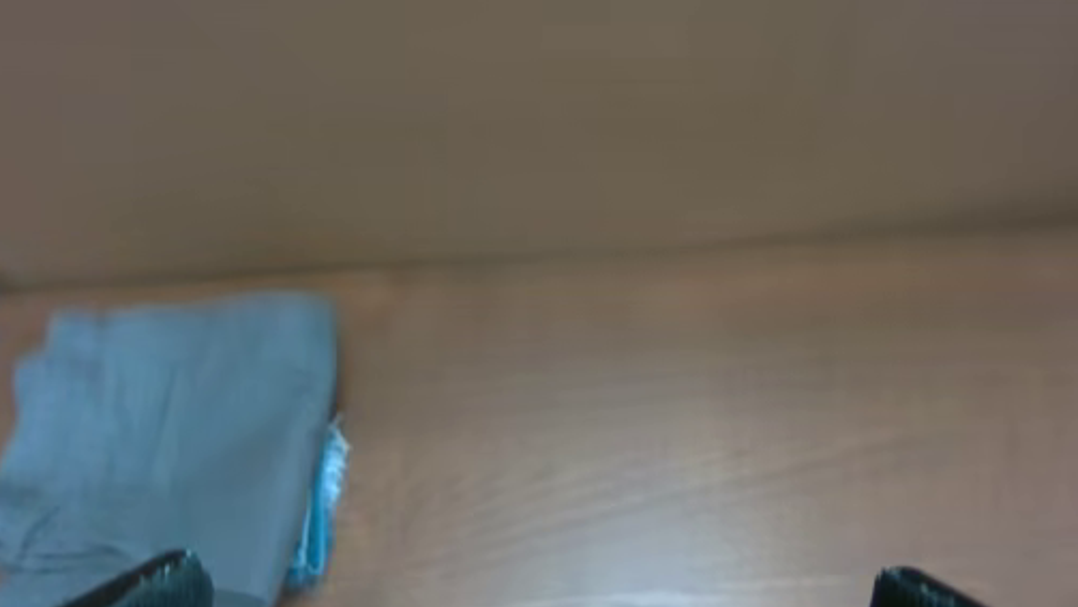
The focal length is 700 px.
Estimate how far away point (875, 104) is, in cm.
64.0
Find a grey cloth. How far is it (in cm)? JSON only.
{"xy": [172, 395], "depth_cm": 58.8}
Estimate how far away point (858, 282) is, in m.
0.777
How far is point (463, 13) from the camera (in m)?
0.520
